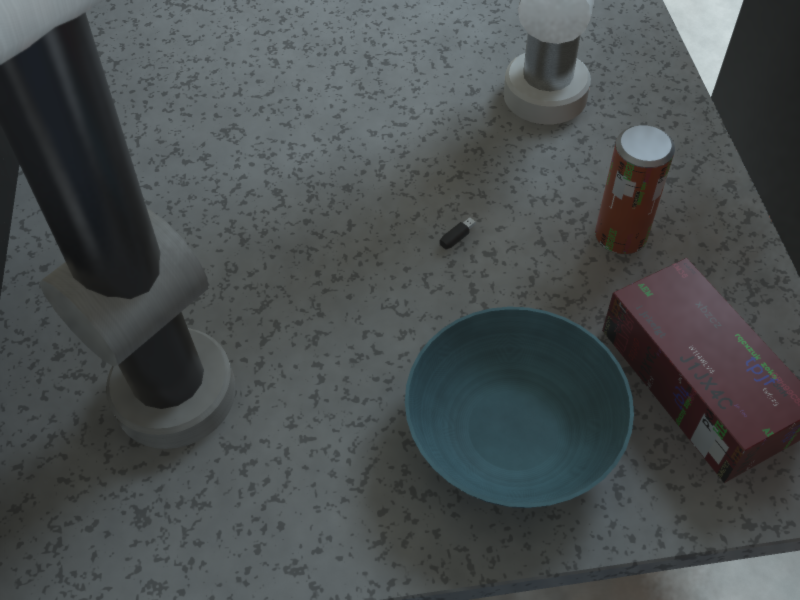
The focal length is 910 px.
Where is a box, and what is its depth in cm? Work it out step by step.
Pixel: (706, 368)
Endpoints: (640, 280), (778, 452)
Apparent span = √((778 − 640)² + (452 − 280)²) = 221 px
Actual span ≈ 18.6 cm
Distance = focal length × actual span ÷ apparent span = 910 × 18.6 ÷ 221 = 76.6 cm
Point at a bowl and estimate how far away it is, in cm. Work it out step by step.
Pixel: (519, 407)
Endpoints: (405, 407), (632, 407)
Apparent span = 632 − 405 = 227 px
Actual span ≈ 19.0 cm
Distance = focal length × actual span ÷ apparent span = 910 × 19.0 ÷ 227 = 76.2 cm
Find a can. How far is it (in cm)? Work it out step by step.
Pixel: (633, 188)
Endpoints: (606, 182), (660, 197)
Apparent span = √((660 − 606)² + (197 − 182)²) = 56 px
Actual span ≈ 5.2 cm
Distance = focal length × actual span ÷ apparent span = 910 × 5.2 ÷ 56 = 84.5 cm
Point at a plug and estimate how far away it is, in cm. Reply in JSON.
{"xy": [456, 234], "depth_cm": 92.5}
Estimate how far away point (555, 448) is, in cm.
79.3
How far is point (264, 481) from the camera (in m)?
0.79
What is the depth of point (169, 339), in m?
0.72
